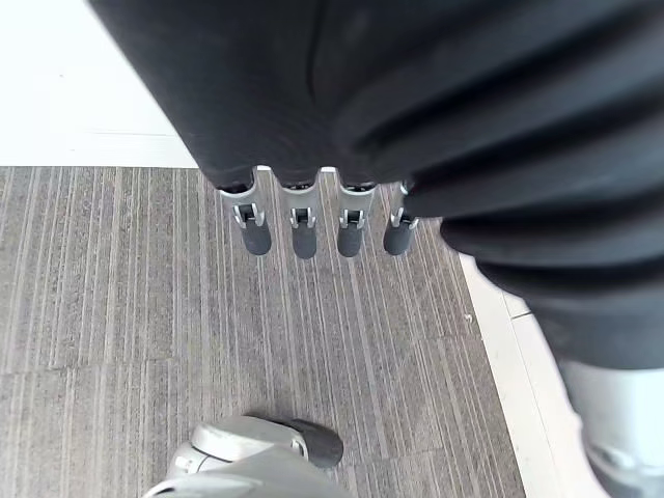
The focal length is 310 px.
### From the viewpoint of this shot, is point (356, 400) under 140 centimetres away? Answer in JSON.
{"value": true}

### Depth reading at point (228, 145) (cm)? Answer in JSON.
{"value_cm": 7.6}

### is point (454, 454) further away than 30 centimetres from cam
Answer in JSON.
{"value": true}

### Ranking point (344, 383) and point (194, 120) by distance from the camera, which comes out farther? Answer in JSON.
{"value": "point (344, 383)"}

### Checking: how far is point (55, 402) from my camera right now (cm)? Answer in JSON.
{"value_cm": 46.0}

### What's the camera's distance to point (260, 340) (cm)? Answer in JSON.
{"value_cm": 56.2}

